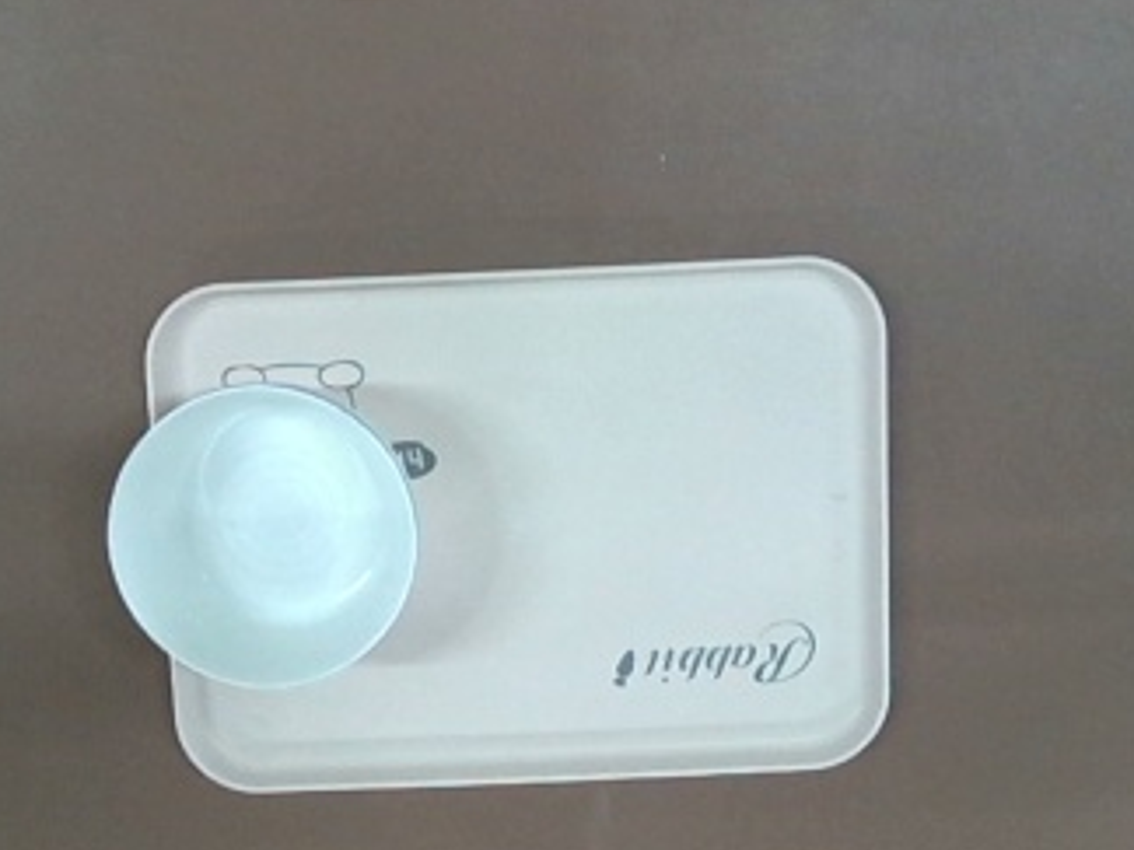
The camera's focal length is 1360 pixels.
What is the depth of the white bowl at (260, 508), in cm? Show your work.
True span ≈ 11.8 cm
Edge pixels: (110, 536), (414, 536)
Span in the image = 414 − 110 = 304 px
Distance from the camera = focal length × true span / span in the image = 1360 × 11.8 / 304 = 52.8 cm
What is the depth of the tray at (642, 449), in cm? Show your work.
True span ≈ 21.9 cm
Edge pixels: (512, 275), (535, 778)
Span in the image = √((535 − 512)² + (778 − 275)²) = 504 px
Distance from the camera = focal length × true span / span in the image = 1360 × 21.9 / 504 = 59.1 cm
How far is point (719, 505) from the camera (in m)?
0.57
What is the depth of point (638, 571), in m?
0.58
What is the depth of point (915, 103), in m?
0.55
